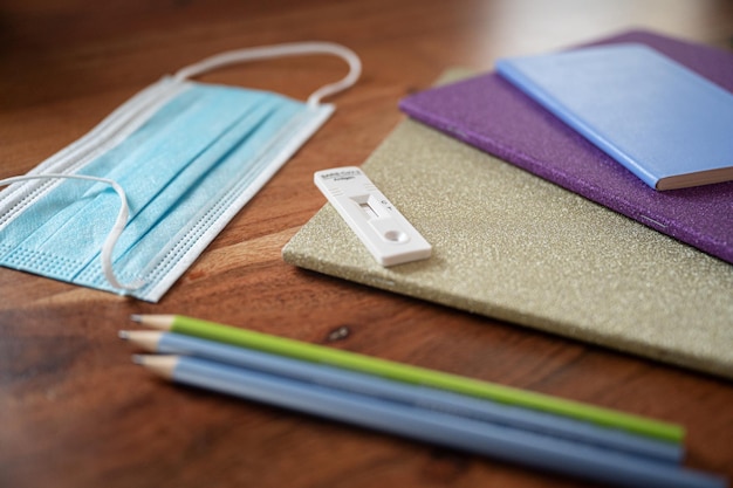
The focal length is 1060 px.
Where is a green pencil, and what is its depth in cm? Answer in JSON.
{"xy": [412, 376], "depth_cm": 32.9}
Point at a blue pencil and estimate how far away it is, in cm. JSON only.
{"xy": [406, 392], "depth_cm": 32.5}
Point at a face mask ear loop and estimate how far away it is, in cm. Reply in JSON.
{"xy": [279, 54], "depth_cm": 58.1}
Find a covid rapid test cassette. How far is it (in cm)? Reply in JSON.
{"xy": [371, 217], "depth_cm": 40.7}
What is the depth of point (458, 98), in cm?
49.3
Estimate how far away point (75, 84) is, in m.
0.53
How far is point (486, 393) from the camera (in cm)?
32.4
